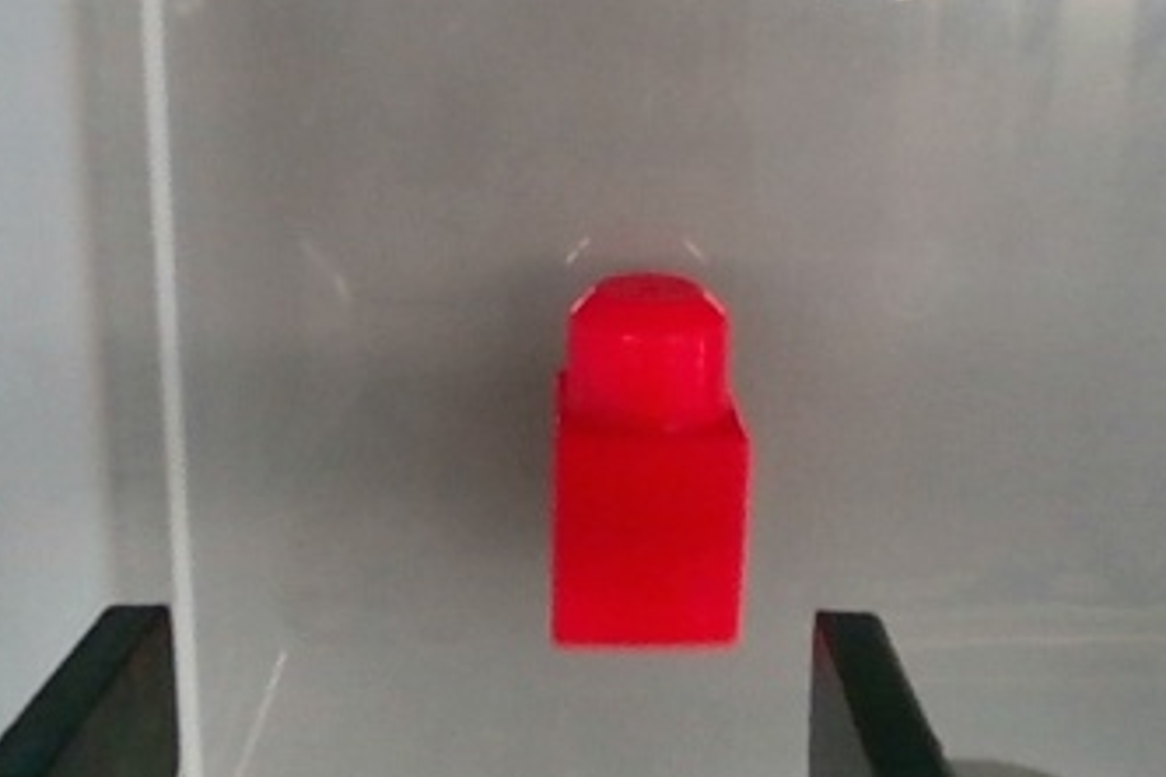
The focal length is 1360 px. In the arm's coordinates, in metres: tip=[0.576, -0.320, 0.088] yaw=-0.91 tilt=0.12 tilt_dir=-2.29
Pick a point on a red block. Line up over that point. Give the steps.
Red block: at (653, 449)
Where the gripper would land: (508, 432)
Gap right in the image: about 0.024 m
Gap up in the image: about 0.012 m
Image right, in the arm's axes = (cos(yaw), sin(yaw)) = (cos(-0.91), sin(-0.91)) = (0.614, -0.790)
Image up, in the arm's axes = (-sin(yaw), cos(yaw)) = (0.790, 0.614)
Move = gap right * image right + gap up * image up = 0.024 * (0.614, -0.790) + 0.012 * (0.790, 0.614) = (0.024, -0.012) m
Target = tip + move = (0.576, -0.320) + (0.024, -0.012) = (0.600, -0.332) m
Distance to move = sqrt(0.024^2 + (-0.012)^2) = 0.027 m
Already lined up (within 0.02 m)? 0.027 >= 0.02, so no
